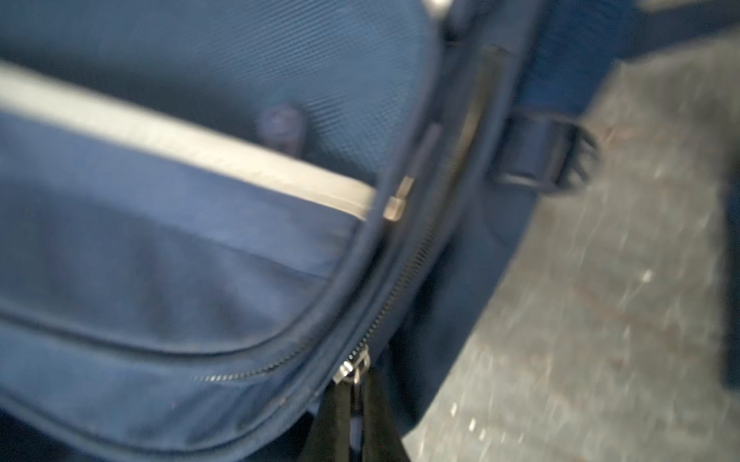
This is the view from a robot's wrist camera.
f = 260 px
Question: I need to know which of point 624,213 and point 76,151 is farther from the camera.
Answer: Point 624,213.

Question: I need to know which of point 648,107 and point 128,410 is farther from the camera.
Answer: Point 648,107.

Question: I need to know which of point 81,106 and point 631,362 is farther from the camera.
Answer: Point 631,362.

